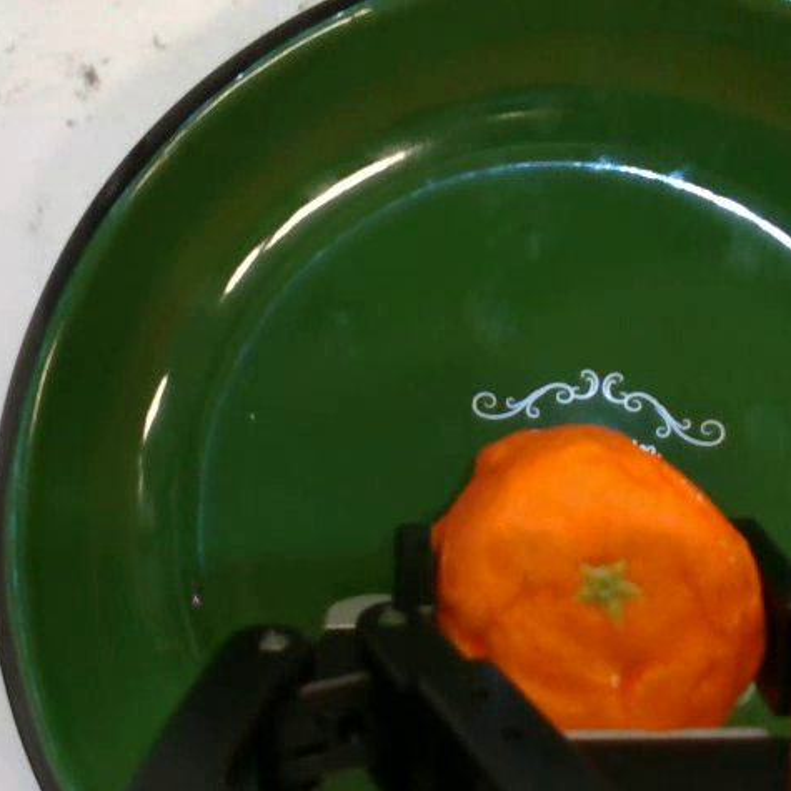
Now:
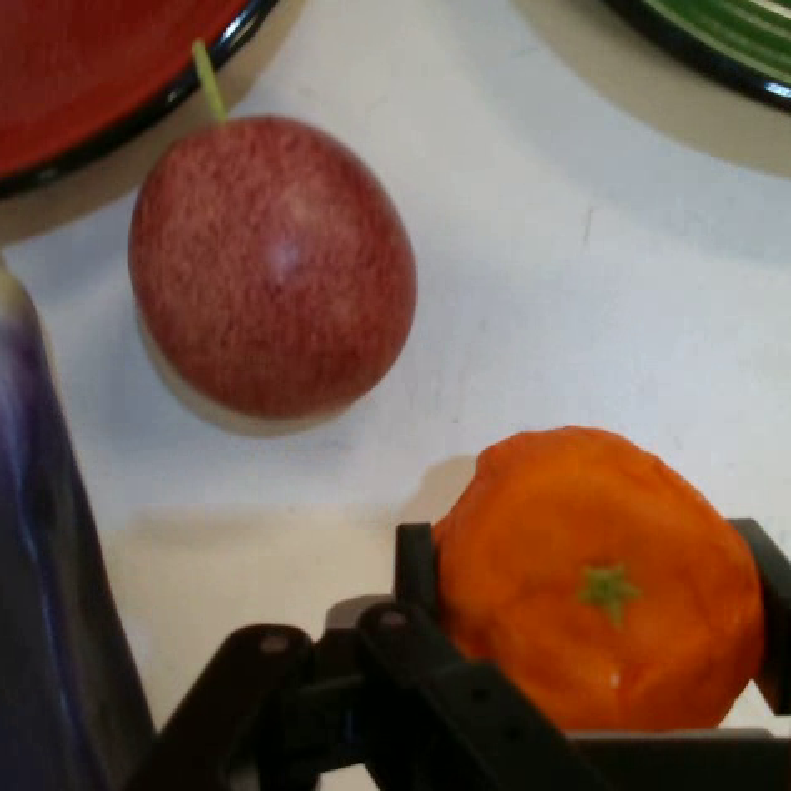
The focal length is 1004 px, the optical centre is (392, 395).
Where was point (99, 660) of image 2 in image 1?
out of view
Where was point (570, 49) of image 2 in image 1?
out of view
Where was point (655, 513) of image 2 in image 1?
moved
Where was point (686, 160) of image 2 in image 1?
out of view
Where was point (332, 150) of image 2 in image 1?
out of view
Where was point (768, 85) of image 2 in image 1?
out of view
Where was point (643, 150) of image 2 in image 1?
out of view
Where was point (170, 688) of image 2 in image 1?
out of view
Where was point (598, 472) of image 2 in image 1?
moved
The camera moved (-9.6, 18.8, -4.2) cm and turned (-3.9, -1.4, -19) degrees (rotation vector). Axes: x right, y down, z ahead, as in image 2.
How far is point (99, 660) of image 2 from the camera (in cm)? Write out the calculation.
In image 1: out of view, so can't triangulate
Estimated depth: about 23.0 cm
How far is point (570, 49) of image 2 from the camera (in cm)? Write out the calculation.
In image 1: out of view, so can't triangulate
Estimated depth: about 26.2 cm
